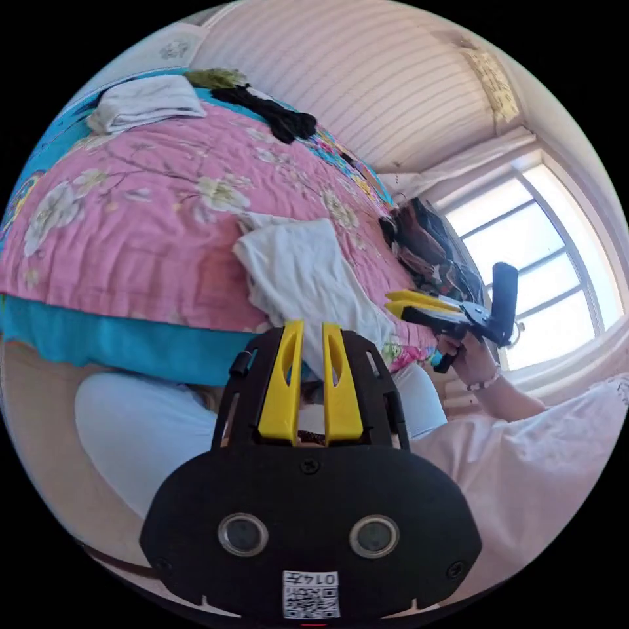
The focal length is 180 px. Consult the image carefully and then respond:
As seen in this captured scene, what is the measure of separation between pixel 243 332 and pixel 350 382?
0.185 m

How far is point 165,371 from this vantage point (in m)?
0.164

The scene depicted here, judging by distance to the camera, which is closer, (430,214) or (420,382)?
(420,382)

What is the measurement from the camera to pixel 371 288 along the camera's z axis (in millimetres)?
463

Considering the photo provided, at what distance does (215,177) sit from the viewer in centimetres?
23.1

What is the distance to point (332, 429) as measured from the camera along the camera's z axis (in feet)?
0.200

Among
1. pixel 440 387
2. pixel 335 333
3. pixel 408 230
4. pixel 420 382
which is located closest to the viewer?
pixel 335 333

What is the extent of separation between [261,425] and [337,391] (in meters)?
0.034

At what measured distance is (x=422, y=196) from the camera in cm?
169.3

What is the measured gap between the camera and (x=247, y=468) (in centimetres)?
4.3

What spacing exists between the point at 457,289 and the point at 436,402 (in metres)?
0.485

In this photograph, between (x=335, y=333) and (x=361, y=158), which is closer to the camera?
(x=335, y=333)

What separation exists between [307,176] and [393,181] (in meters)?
1.798

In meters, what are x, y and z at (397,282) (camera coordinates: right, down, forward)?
(0.291, -0.140, 0.616)

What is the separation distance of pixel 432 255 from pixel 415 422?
69.6 centimetres

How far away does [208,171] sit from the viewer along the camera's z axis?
22.2cm

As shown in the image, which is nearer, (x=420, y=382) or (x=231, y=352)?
(x=231, y=352)

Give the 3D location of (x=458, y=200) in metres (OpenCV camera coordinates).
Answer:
(1.690, -1.438, 1.507)

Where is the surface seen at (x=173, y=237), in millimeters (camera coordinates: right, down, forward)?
(-174, -102, 170)

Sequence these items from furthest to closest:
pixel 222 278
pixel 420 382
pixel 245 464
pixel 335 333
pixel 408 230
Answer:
pixel 408 230 > pixel 420 382 > pixel 222 278 > pixel 335 333 > pixel 245 464

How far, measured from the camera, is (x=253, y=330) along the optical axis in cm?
23.3

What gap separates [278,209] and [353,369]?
352 millimetres

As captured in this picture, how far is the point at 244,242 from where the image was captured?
215 millimetres
